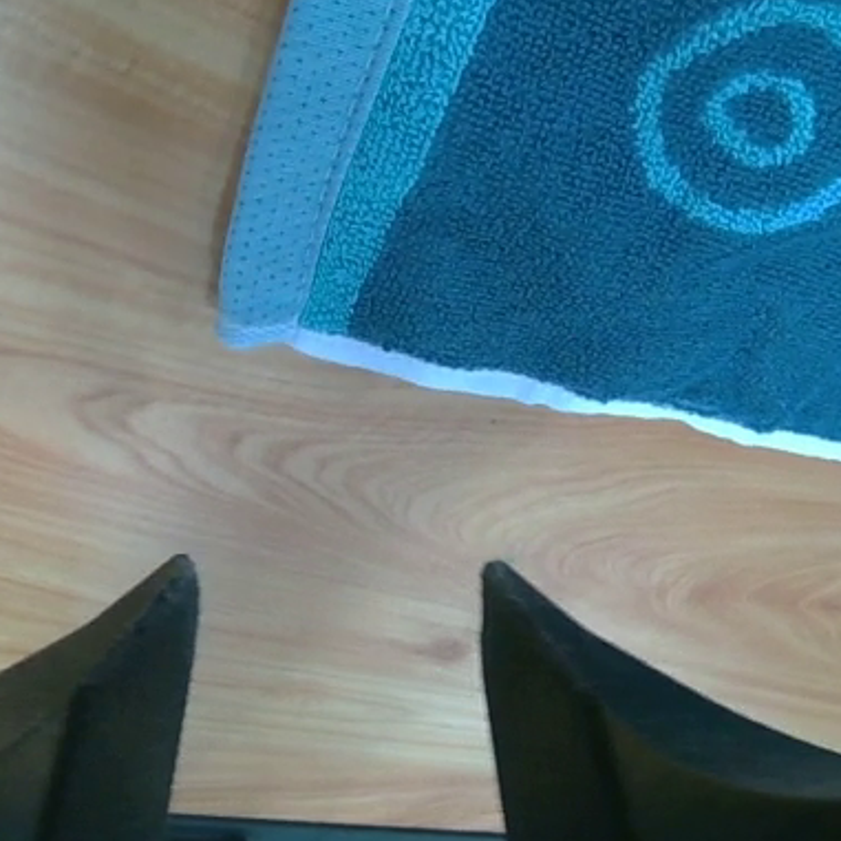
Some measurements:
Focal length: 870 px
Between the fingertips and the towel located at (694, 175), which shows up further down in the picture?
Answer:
The fingertips
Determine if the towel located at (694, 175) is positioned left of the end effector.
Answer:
No
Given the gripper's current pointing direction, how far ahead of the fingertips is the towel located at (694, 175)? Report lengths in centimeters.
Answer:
4.9
